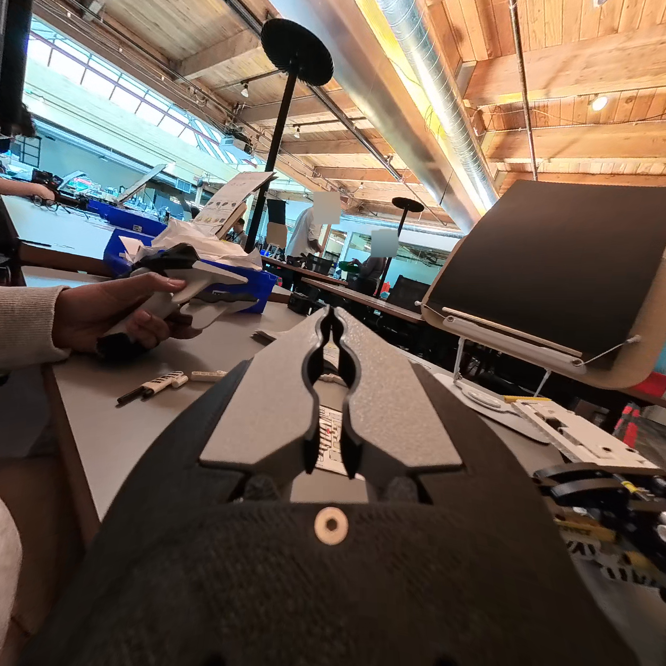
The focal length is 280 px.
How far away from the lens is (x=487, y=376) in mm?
2067

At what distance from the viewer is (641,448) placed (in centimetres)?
307.3

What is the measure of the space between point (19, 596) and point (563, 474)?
34.0cm

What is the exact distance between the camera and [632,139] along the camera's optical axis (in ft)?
10.27

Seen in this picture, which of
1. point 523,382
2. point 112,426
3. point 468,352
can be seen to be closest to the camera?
point 112,426

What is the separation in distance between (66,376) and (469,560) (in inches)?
12.86

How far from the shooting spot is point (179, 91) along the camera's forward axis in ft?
16.15

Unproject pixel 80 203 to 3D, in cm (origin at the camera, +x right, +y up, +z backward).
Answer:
(-190.7, 98.1, -210.9)

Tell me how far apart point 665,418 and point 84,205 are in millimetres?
8135

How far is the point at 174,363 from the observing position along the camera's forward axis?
12.95 inches

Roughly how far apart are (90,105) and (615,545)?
737.0 cm

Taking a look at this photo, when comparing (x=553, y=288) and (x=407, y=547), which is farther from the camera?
(x=553, y=288)

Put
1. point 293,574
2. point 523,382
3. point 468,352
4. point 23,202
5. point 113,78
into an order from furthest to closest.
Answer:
point 113,78 > point 523,382 > point 468,352 > point 23,202 > point 293,574

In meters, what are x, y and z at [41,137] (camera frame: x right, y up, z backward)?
(-4.756, 3.185, -4.553)

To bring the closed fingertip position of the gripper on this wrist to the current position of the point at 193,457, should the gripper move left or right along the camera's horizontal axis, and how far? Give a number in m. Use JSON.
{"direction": "left", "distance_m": 0.033}

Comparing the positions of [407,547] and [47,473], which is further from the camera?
[47,473]

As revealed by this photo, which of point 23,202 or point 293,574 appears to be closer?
point 293,574

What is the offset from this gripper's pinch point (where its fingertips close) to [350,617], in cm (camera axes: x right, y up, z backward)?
(0.2, -5.5, 11.3)

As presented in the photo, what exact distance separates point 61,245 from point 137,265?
45.6cm

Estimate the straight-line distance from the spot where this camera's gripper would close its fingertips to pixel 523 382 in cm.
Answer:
228.2

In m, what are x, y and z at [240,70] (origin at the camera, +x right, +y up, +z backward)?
(-1.419, 4.038, -4.306)

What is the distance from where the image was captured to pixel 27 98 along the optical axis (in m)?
4.29

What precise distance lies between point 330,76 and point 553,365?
6.448ft

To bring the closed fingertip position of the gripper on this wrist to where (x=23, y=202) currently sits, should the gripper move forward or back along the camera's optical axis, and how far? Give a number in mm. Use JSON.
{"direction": "forward", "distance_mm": 1009}

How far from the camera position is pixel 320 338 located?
10.8 cm

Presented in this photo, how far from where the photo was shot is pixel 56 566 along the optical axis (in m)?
0.19

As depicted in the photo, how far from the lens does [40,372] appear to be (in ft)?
0.93
